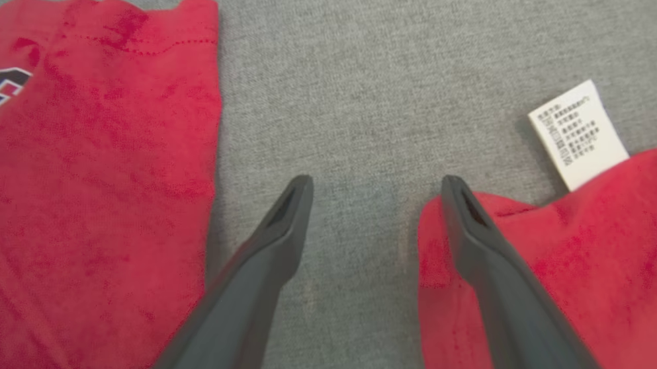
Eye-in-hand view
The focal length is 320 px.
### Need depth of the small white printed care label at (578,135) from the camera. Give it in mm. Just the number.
113

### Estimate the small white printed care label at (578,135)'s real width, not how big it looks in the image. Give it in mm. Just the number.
26

